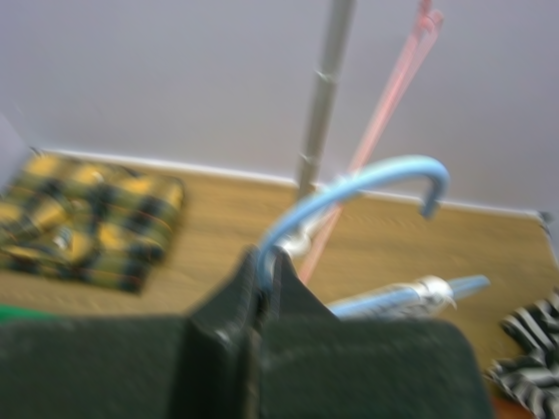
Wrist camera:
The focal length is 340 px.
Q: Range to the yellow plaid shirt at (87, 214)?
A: Maybe 628 millimetres.
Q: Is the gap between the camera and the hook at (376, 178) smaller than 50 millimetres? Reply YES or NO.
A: NO
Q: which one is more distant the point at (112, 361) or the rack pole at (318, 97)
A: The rack pole at (318, 97) is deeper.
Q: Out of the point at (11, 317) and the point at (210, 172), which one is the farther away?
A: It would be the point at (210, 172).
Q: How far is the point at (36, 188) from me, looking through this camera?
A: 657 millimetres, roughly.
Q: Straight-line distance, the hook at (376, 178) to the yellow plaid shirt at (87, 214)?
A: approx 664 millimetres
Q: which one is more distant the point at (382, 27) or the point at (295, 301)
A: I'd go with the point at (382, 27).
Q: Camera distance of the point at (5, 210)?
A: Looks like 630 millimetres.
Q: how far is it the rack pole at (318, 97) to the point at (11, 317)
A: Looks like 543 millimetres.
